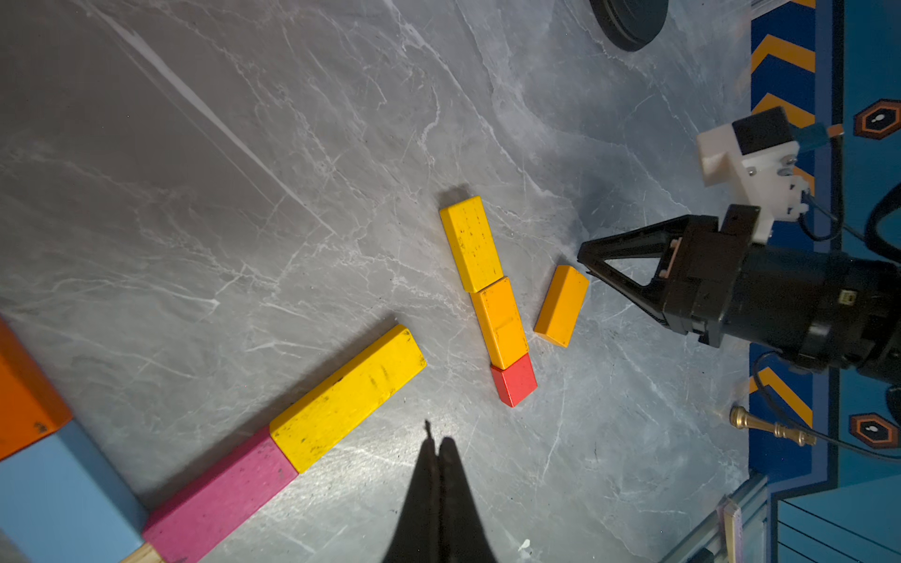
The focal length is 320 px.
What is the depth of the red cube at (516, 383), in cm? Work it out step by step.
Real size ≈ 2.9 cm
Edges: (511, 365), (522, 400)
Size in pixels = √((522 - 511)² + (400 - 365)²) = 37 px
Depth = focal length × real size / size in pixels = 320 × 2.9 / 37 = 25.1 cm
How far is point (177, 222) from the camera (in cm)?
15.6
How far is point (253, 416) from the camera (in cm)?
17.4
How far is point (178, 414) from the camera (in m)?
0.159
